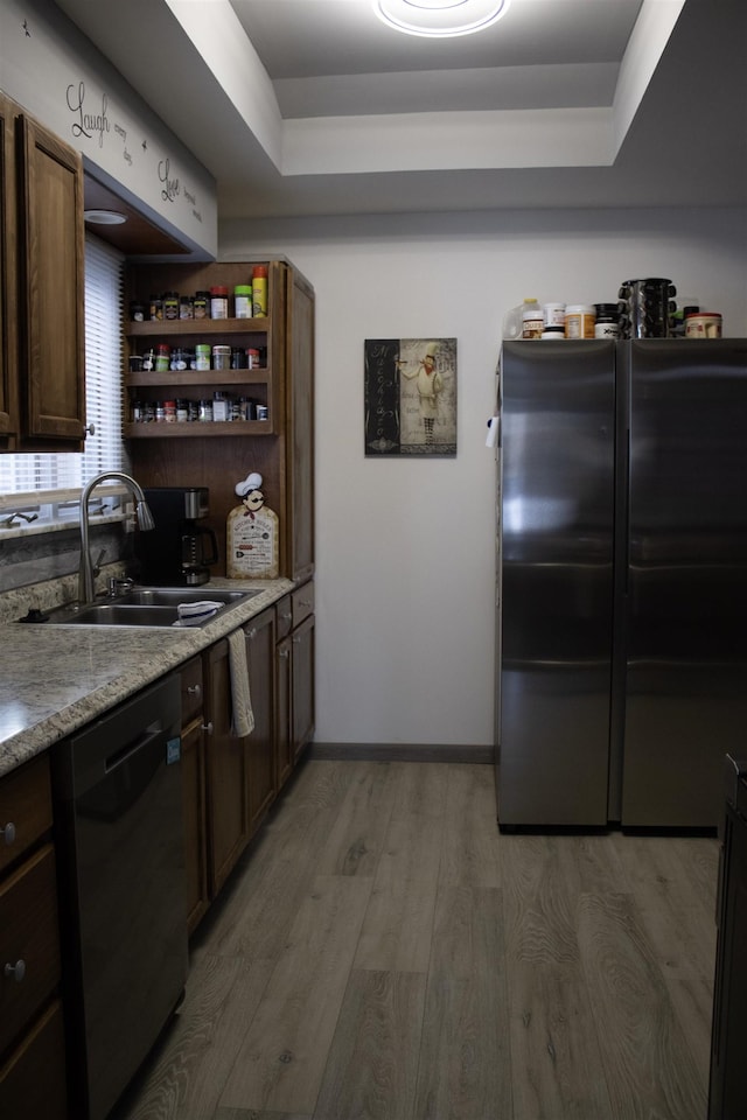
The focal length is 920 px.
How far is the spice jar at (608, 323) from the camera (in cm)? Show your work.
Edges: (607, 303), (607, 338)
Actual size ≈ 13.4 cm
Size in the image = 338 - 303 = 35 px
Distance = focal length × actual size / size in the image = 920 × 13.4 / 35 = 352.2 cm
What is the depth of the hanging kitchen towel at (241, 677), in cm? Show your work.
Edges: (239, 629), (243, 737)
Actual size ≈ 33.2 cm
Size in the image = √((243 - 239)² + (737 - 629)²) = 108 px
Distance = focal length × actual size / size in the image = 920 × 33.2 / 108 = 282.8 cm
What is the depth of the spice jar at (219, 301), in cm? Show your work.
Edges: (219, 286), (219, 319)
Actual size ≈ 13.2 cm
Size in the image = 319 - 286 = 33 px
Distance = focal length × actual size / size in the image = 920 × 13.2 / 33 = 368.0 cm
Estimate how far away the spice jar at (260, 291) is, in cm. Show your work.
Edges: (259, 265), (259, 318)
Actual size ≈ 21.1 cm
Size in the image = 318 - 265 = 53 px
Distance = focal length × actual size / size in the image = 920 × 21.1 / 53 = 366.3 cm
